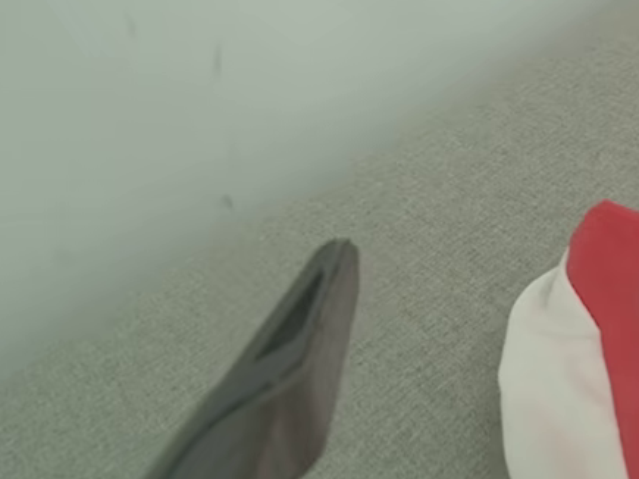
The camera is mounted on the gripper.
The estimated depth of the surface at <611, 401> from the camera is 16.6 cm.
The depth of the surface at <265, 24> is 42.0 cm.
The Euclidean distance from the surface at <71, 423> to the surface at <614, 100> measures 25.4 cm.
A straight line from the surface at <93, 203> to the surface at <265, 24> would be 13.6 cm long.
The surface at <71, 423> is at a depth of 25.8 cm.
